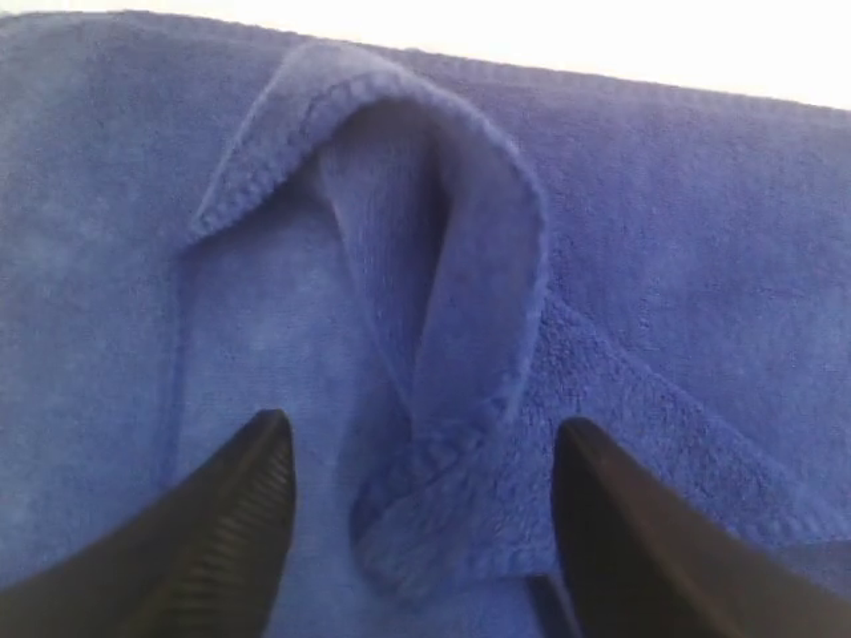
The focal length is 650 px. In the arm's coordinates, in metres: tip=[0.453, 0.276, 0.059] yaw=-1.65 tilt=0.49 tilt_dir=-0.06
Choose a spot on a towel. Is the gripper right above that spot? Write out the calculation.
Towel: at (435, 255)
Spot straight below the gripper: (419, 444)
Offset right in the picture ≈ 0.003 m
Offset up in the picture ≈ 0.047 m
Picture right, in the arm's axes = (cos(yaw), sin(yaw)) = (cos(-1.65), sin(-1.65)) = (-0.079, -0.997)
Picture up, in the arm's axes = (-sin(yaw), cos(yaw)) = (0.997, -0.079)
Move = offset right × picture right + offset up × picture up = 0.003 × (-0.079, -0.997) + 0.047 × (0.997, -0.079) = (0.047, -0.007) m
Target = tip + move = (0.453, 0.276) + (0.047, -0.007) = (0.500, 0.269) m
Distance to move = √(0.047² + (-0.007)²) = 0.048 m
Lined up (within 0.02 m)? 0.048 ≥ 0.02, so no
